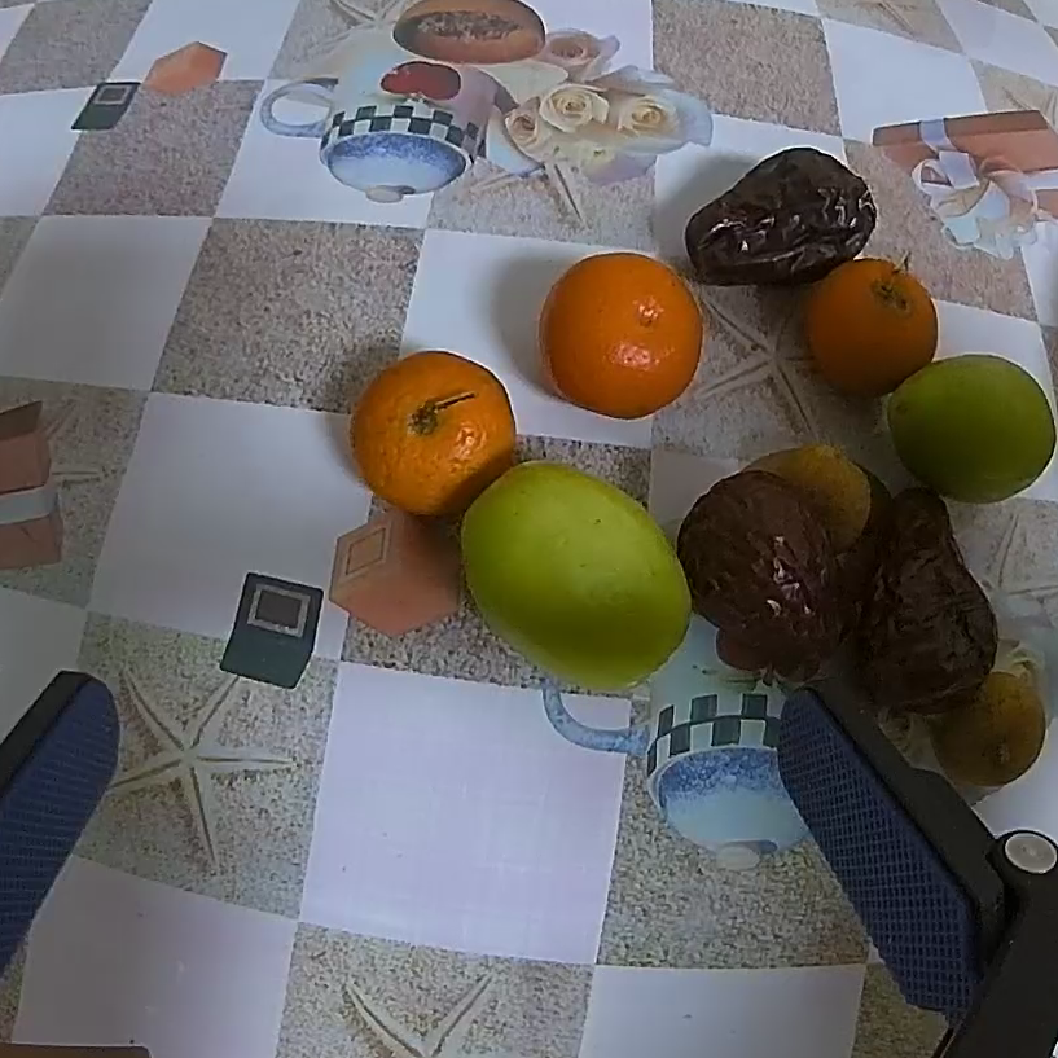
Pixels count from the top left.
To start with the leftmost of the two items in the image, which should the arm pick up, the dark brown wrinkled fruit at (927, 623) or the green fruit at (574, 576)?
the green fruit
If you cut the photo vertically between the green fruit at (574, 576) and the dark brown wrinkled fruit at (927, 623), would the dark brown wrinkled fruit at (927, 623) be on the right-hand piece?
yes
